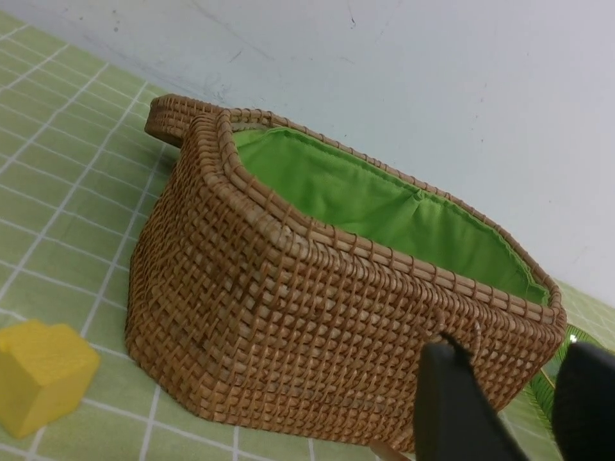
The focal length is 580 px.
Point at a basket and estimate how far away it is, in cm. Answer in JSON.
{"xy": [289, 307], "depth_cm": 28.2}
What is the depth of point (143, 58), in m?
0.680
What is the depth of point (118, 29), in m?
0.662
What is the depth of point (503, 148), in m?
0.755
